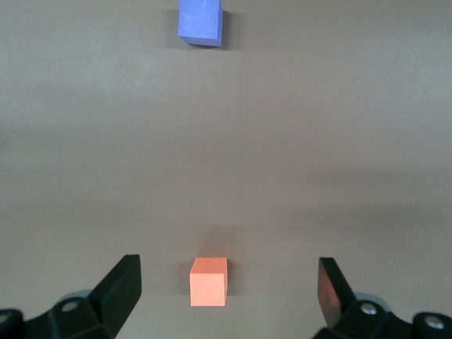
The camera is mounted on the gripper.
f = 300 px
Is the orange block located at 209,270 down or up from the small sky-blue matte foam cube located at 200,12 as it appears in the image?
Down.
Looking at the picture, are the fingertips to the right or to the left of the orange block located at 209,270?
Right.
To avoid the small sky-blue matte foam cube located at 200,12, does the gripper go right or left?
Right.
